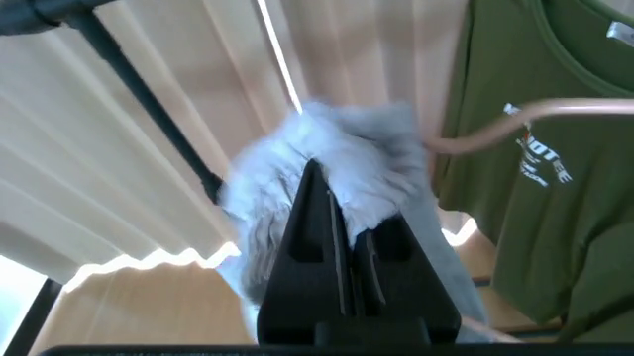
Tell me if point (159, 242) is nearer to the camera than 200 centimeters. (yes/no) Yes.
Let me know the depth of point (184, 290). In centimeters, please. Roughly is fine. About 128 centimeters.
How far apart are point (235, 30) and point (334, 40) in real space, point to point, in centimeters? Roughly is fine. About 18 centimeters.
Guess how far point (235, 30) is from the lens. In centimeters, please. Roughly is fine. About 57 centimeters.
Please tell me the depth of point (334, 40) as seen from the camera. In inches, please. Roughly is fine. About 23 inches.
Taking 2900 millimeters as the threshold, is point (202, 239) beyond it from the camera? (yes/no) No.
